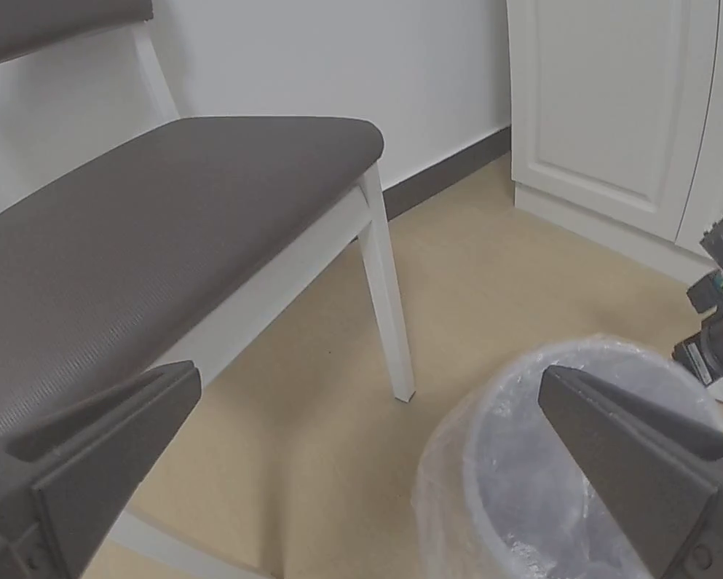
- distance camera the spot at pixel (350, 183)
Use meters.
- 0.288 meters
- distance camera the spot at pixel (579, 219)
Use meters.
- 0.762 meters
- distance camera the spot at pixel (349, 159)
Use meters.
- 0.283 meters
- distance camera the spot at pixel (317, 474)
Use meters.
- 0.543 meters
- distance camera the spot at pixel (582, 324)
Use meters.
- 0.632 meters
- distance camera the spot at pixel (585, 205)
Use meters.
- 0.717 meters
